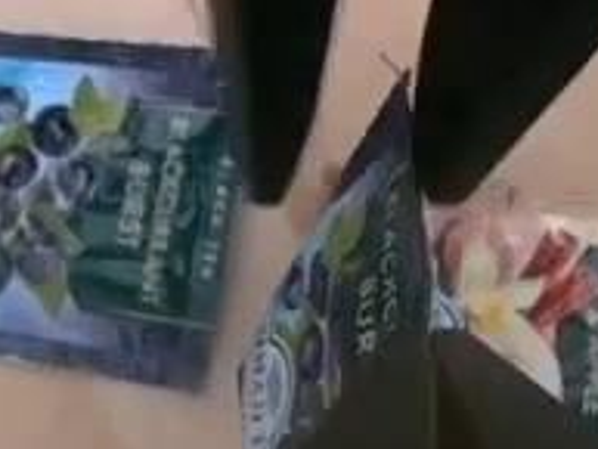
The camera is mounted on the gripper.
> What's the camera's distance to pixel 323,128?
0.203 meters
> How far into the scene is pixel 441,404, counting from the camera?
0.086 meters
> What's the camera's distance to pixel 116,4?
0.213 meters
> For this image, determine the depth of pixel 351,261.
0.135 meters
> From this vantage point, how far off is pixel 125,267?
0.190 meters
